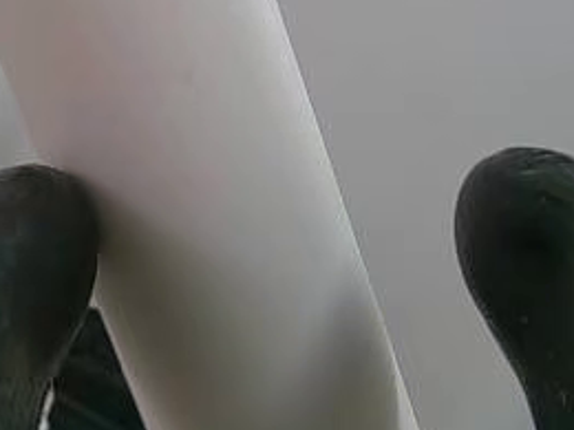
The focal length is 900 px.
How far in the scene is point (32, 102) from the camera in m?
0.097

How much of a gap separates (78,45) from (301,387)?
1.70 inches

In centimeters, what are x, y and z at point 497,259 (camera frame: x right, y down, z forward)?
(2.1, 0.4, 9.2)

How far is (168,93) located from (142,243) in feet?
0.055

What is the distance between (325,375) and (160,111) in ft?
0.111

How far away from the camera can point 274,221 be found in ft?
0.316

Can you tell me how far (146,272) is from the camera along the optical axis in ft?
0.320

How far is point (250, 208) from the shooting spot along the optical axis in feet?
0.312

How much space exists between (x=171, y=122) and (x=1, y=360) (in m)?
0.034

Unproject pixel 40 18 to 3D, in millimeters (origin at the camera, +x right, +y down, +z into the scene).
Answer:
(-26, -21, 91)

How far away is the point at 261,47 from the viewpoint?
96mm

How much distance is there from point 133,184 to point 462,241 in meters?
0.035

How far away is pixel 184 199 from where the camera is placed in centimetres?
9.4

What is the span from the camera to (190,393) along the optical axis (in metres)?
0.100

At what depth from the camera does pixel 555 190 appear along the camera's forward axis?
0.086 meters

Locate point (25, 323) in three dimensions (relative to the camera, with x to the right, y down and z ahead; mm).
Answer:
(-21, 9, 72)

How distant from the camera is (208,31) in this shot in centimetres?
9.2
